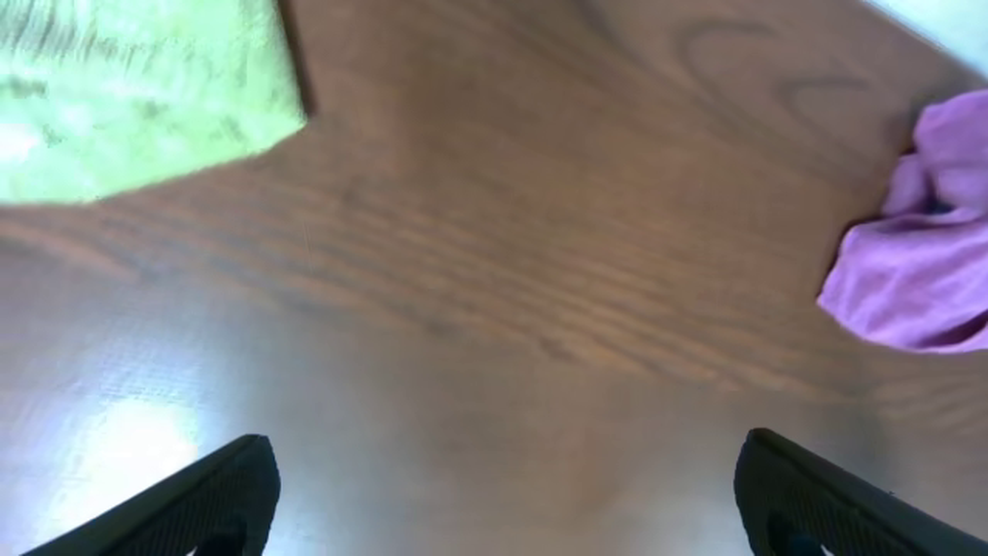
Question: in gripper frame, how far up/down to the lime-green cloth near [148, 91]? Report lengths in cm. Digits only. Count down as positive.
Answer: -4.9

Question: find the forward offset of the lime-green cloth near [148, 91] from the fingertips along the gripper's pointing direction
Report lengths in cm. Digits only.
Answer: 17.7

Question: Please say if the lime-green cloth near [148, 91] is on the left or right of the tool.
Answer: left

